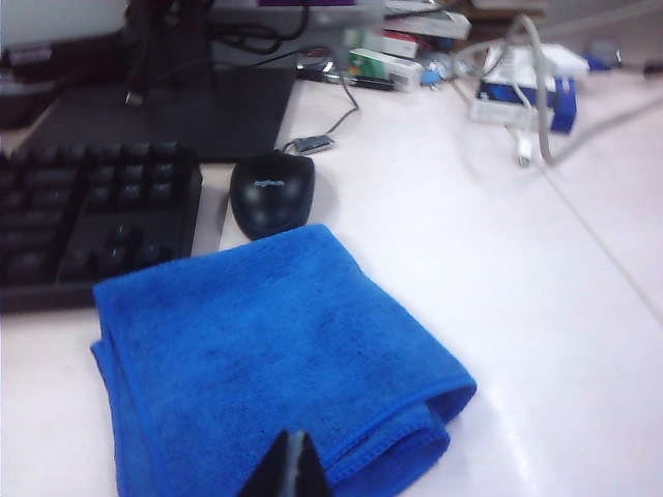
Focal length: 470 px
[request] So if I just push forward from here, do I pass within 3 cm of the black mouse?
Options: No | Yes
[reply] No
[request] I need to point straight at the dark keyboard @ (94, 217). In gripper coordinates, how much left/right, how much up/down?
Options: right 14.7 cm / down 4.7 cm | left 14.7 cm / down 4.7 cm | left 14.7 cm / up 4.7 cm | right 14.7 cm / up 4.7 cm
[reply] left 14.7 cm / down 4.7 cm
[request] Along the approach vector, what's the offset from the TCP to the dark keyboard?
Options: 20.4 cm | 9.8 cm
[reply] 20.4 cm
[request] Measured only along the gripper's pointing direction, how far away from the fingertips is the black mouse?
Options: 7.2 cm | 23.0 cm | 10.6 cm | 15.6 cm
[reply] 23.0 cm
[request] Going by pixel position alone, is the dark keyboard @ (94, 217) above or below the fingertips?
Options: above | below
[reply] above
